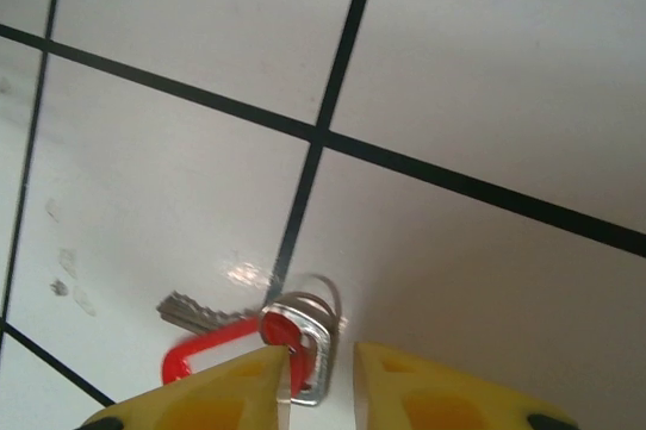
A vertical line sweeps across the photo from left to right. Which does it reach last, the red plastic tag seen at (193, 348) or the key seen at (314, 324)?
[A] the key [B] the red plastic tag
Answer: [A]
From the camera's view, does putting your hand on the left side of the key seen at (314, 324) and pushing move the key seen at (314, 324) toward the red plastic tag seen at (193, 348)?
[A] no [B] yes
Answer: [A]
